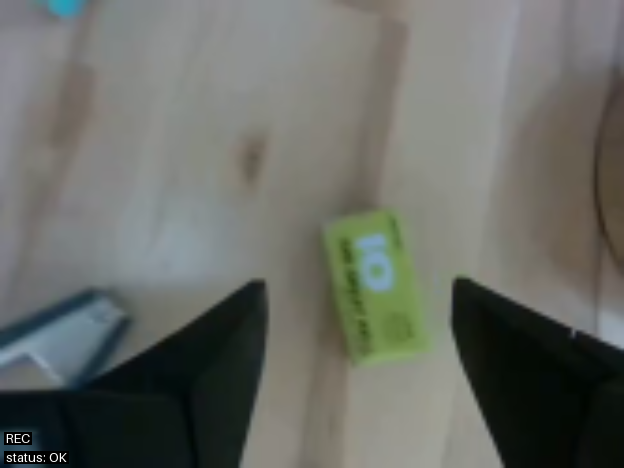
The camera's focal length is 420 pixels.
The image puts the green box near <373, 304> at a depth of 6 inches.
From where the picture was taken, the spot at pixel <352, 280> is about 6 inches away.
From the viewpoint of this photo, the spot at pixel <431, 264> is 6 inches away.
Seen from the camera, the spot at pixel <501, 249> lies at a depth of 6 inches.
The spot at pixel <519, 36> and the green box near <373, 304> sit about 5 inches from each other.
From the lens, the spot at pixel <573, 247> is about 6 inches away.
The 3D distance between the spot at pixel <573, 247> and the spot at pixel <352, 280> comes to 4 inches.
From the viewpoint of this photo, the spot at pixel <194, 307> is 6 inches away.
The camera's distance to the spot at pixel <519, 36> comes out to 6 inches.
